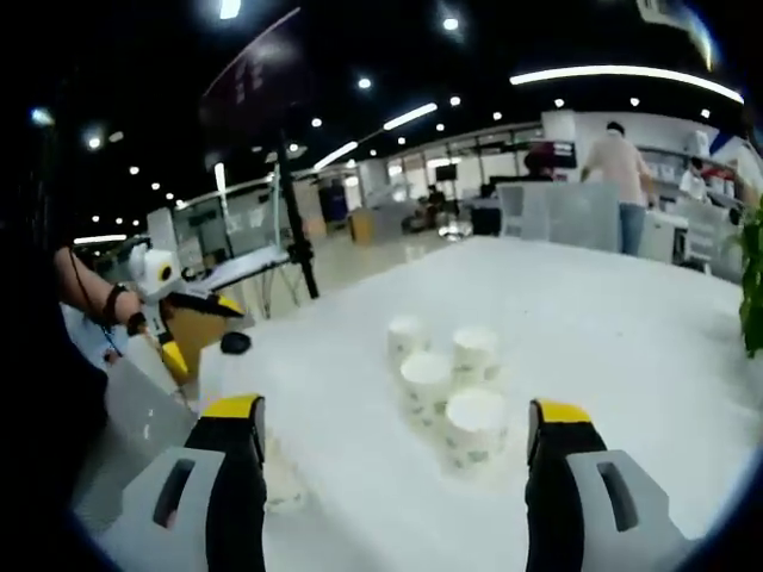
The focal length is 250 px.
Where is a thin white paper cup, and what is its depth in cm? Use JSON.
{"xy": [407, 333], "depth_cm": 30.8}
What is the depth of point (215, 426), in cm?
7.0
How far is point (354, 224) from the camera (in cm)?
547.9
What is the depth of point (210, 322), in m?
1.565
